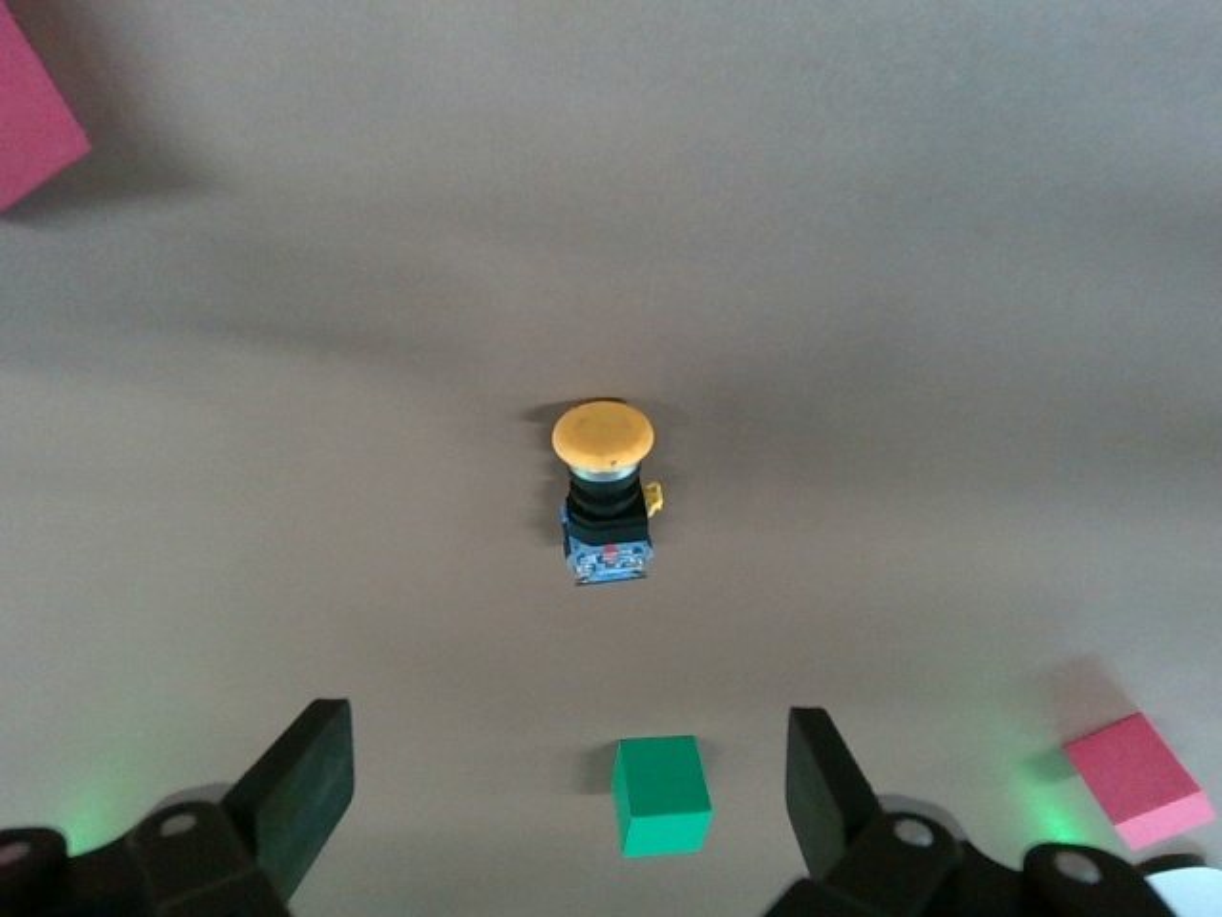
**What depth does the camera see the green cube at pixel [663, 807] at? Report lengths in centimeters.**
Estimated at 42.6 centimeters.

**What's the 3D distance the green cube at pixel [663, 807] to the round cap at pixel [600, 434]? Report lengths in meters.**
roughly 0.256 meters

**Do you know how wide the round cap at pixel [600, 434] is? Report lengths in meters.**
About 0.038 meters, judging by the image.

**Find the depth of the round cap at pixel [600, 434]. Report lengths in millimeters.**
281 millimeters.

